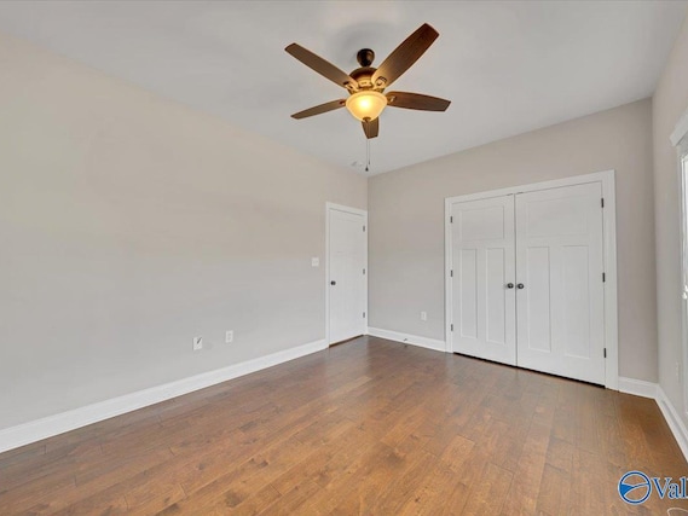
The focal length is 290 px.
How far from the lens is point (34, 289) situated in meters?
2.02

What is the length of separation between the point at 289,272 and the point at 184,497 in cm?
232

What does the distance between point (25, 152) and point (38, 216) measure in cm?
43

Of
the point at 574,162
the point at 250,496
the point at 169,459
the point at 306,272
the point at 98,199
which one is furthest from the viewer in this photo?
the point at 306,272

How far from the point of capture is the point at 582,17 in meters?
1.62

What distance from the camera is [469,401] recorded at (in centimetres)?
239

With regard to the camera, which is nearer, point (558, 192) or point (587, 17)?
point (587, 17)

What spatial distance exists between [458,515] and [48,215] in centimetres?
308

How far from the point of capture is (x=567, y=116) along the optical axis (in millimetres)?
2702

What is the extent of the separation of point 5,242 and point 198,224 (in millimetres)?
1188

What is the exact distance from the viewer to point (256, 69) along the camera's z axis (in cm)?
218

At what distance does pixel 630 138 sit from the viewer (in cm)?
245

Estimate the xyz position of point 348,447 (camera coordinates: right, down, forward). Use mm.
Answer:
(36, 1225, 1844)

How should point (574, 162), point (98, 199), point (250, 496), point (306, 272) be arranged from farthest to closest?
point (306, 272), point (574, 162), point (98, 199), point (250, 496)

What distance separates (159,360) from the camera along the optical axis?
255 centimetres

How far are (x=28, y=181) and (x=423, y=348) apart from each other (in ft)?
13.4

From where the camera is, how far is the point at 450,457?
5.64 feet

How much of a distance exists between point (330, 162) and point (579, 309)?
11.1 feet

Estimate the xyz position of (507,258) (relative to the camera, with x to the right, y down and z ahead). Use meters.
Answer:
(1.87, 0.00, 3.17)

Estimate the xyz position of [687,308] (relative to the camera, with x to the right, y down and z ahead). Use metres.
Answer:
(2.10, 0.31, 1.65)

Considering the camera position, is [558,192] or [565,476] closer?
[565,476]

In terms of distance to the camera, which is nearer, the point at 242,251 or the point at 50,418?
the point at 50,418

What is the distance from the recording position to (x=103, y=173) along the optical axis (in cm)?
229
